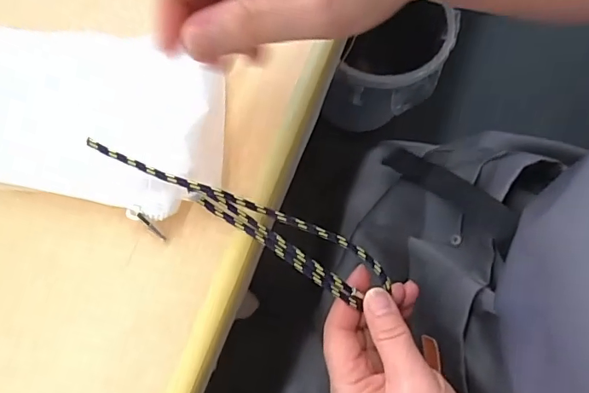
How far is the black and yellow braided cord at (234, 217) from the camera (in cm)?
30.4
